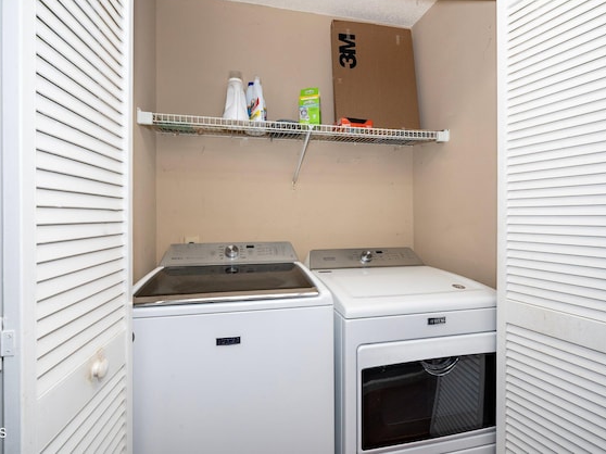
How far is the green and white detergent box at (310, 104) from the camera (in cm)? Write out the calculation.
Edge pixels: (309, 87), (309, 124)
Actual size ≈ 23.3 cm
Size in pixels = 124 - 87 = 37 px
Focal length ≈ 320 px
Distance = focal length × actual size / size in pixels = 320 × 23.3 / 37 = 201.5 cm
